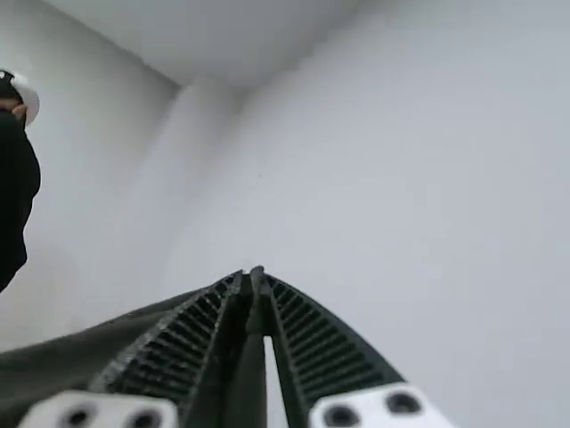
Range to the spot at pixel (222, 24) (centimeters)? About 108 centimeters.
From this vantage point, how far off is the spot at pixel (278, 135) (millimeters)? I'd estimate 949 millimeters.
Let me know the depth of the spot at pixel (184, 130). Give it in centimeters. Roughly 132 centimeters from the viewpoint.
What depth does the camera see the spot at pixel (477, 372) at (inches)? Somewhere near 15 inches.
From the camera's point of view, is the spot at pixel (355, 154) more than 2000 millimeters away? no
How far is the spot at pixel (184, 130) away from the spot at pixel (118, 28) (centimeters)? roughly 35 centimeters
